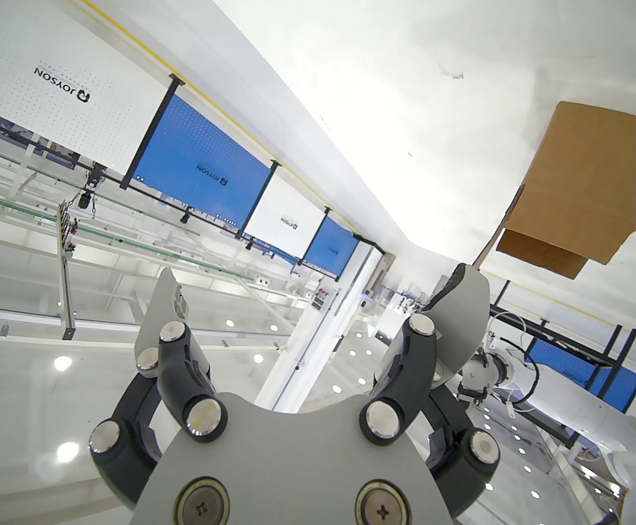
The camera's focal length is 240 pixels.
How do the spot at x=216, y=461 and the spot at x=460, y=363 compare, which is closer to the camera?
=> The spot at x=216, y=461.
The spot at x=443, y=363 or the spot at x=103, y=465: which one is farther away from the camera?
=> The spot at x=443, y=363.
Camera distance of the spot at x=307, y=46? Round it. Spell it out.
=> Twenty-six centimetres.
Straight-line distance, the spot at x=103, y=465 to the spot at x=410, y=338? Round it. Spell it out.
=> Nine centimetres.
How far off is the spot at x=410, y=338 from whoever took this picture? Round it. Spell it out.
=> Eight centimetres.
